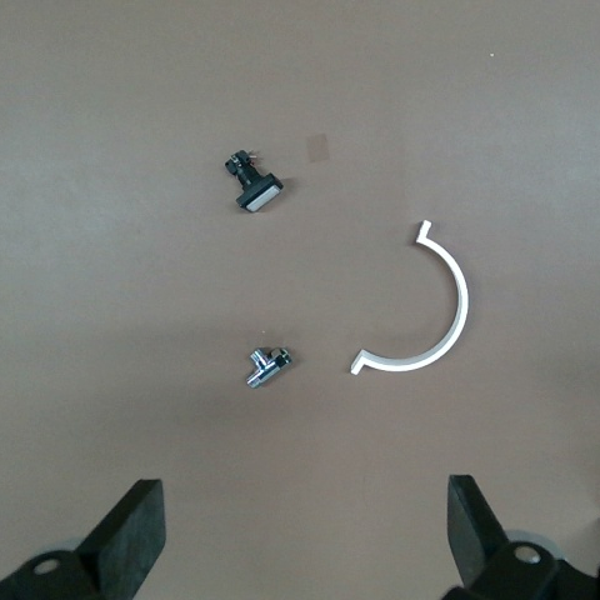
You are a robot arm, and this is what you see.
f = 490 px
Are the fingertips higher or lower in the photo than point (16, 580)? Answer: Higher.
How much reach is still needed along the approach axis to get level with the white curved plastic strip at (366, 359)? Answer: ~39.9 cm.
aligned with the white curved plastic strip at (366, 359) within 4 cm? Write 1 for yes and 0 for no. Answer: 0
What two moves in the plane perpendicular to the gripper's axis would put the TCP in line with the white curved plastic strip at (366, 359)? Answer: Right: 4.2 cm and down: 3.6 cm.
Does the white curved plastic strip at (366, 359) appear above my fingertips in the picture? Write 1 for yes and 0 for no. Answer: 1.
